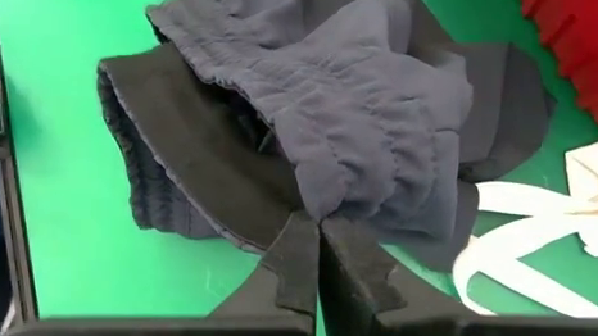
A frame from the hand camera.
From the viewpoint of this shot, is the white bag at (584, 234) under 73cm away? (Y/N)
Y.

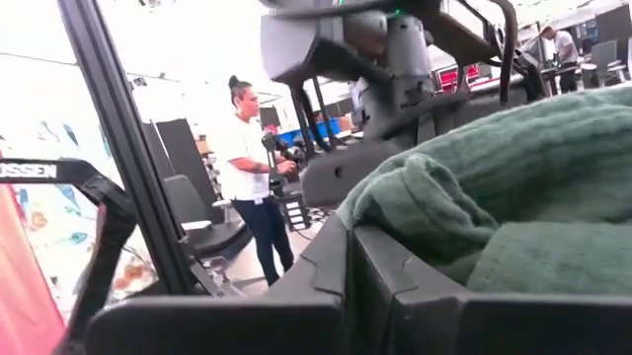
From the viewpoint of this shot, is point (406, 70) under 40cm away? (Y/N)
Y.

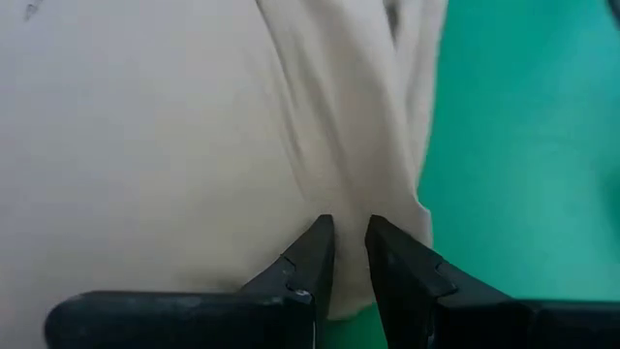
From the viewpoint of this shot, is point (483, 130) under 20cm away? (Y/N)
Y.

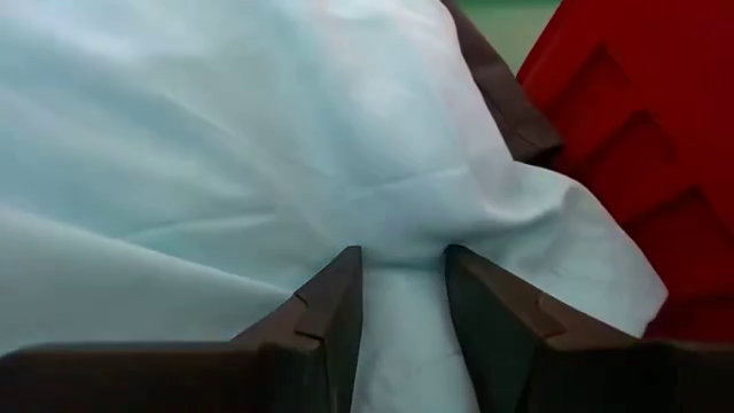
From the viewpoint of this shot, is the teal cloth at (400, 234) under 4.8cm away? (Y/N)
N.

